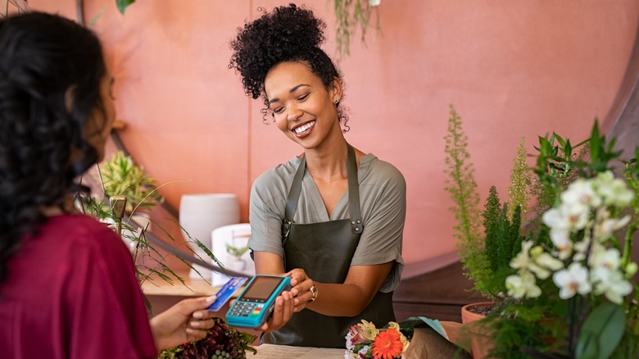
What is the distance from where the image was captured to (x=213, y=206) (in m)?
3.16

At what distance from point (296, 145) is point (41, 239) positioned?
8.18 ft

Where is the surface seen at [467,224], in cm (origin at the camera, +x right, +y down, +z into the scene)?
(27, 8, 119)

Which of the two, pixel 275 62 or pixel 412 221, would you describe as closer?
pixel 275 62

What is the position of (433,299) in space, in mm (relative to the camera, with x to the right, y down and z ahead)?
(504, 529, 2887)

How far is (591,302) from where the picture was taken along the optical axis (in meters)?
0.90

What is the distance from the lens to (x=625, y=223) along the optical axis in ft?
2.78

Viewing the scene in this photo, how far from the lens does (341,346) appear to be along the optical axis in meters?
1.85

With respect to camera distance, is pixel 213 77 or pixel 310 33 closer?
pixel 310 33

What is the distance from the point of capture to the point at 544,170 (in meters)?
1.00

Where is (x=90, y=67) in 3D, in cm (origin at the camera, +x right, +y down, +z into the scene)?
(-31, -15, 88)

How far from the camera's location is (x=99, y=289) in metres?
0.80

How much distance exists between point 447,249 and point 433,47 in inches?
35.8

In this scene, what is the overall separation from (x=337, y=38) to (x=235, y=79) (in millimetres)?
656

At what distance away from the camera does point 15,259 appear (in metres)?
0.81

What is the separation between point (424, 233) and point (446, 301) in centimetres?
32

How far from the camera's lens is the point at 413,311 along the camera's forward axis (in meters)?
2.93

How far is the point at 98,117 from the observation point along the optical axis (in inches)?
35.3

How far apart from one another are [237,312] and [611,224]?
664 mm

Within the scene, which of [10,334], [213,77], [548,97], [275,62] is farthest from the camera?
[213,77]

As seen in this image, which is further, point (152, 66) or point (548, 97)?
point (152, 66)

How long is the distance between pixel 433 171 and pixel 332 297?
52.1 inches

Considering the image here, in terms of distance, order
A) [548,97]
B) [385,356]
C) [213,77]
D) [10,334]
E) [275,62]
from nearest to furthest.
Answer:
[10,334], [385,356], [275,62], [548,97], [213,77]
